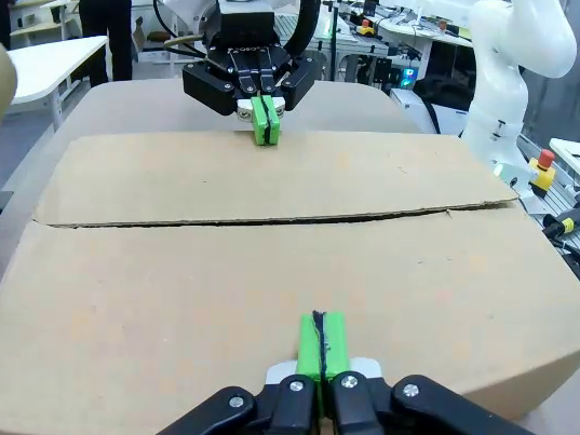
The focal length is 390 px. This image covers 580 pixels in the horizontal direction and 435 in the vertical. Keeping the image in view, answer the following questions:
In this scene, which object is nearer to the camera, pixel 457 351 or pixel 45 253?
pixel 457 351

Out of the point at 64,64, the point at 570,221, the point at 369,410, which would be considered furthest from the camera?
the point at 64,64

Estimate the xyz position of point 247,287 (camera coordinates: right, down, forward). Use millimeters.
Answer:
(-19, 31, 172)

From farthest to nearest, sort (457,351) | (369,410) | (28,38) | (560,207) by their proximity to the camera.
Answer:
1. (28,38)
2. (560,207)
3. (457,351)
4. (369,410)

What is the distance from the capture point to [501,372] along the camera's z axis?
5.64 inches

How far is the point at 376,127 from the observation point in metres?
0.62

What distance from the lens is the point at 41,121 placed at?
8.404 ft

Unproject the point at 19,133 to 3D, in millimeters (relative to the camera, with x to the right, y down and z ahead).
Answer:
(-2018, -639, 2389)

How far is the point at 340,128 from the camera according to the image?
596 millimetres

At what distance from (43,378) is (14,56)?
4.307ft

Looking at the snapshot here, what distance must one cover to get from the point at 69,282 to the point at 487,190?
0.932ft

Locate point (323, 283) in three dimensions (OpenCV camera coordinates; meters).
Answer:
(0.016, 0.032, 0.189)

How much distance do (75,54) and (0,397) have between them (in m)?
1.11

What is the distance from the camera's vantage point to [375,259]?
20.9 centimetres

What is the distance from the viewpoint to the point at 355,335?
15.6cm

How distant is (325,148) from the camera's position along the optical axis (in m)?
0.31

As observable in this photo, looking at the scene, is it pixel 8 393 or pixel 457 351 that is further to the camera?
pixel 457 351

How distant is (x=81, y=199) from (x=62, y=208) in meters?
0.01

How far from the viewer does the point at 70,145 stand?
11.29 inches

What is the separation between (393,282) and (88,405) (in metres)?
0.14

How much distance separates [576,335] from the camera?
161mm

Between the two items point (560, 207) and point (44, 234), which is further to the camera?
point (560, 207)

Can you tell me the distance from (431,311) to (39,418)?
0.17 meters
